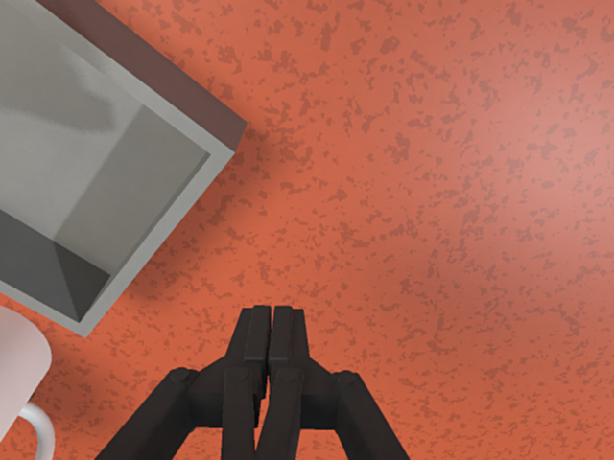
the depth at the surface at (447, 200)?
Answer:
The camera is separated from the surface at (447, 200) by 25.8 cm.
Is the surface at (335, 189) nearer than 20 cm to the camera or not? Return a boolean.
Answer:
false
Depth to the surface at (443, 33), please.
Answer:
The depth at the surface at (443, 33) is 21.5 cm.
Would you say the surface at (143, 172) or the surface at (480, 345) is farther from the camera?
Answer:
When the surface at (143, 172) and the surface at (480, 345) are compared by camera distance, the farther is the surface at (480, 345).
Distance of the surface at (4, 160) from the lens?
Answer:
The z-distance from the camera to the surface at (4, 160) is 24.2 cm.
